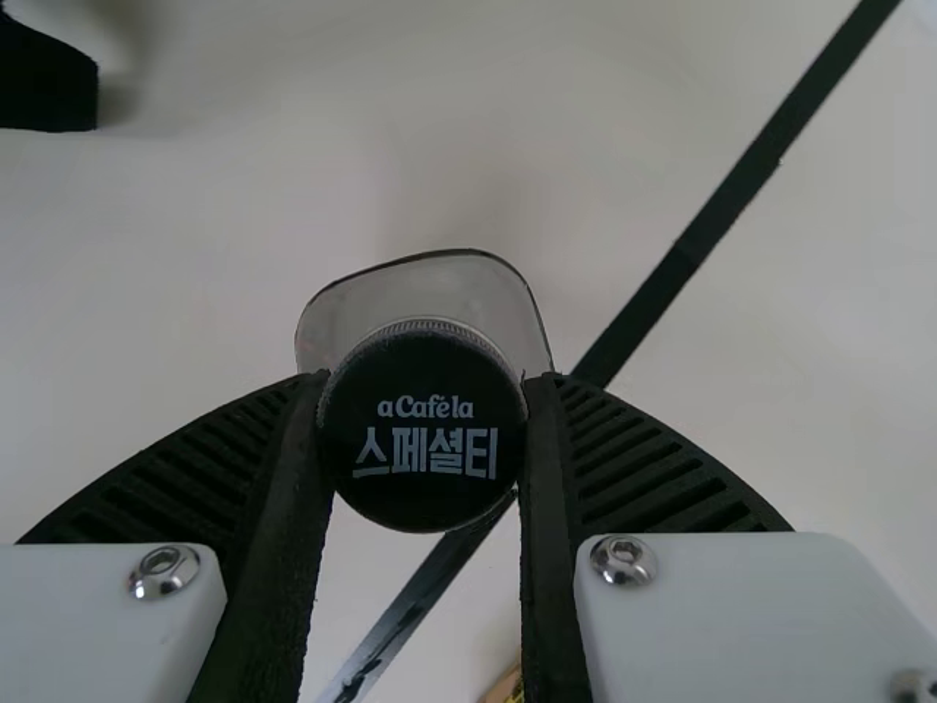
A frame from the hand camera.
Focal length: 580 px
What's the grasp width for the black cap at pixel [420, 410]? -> The width of the black cap at pixel [420, 410] is 3.7 centimeters.
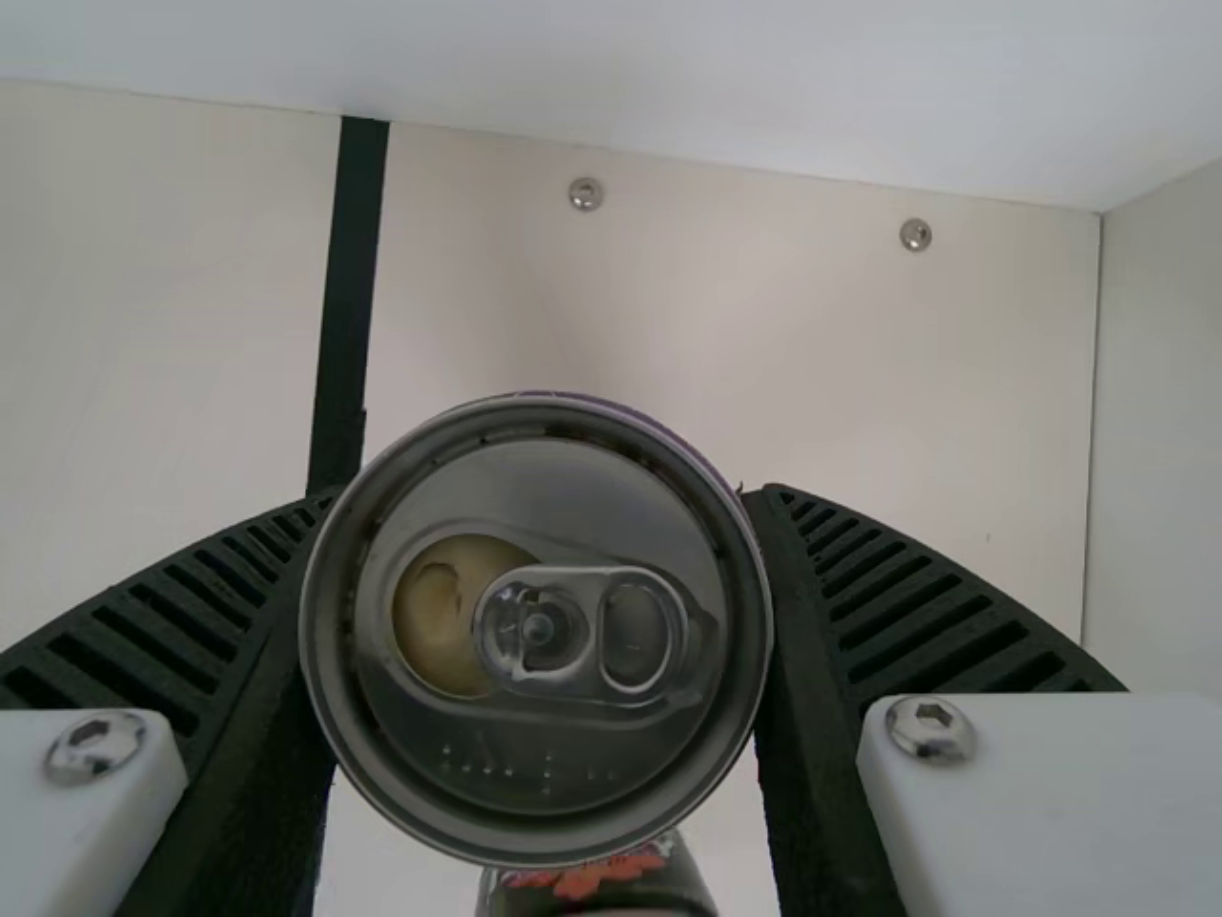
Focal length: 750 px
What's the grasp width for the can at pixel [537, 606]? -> The width of the can at pixel [537, 606] is 5.3 centimeters.
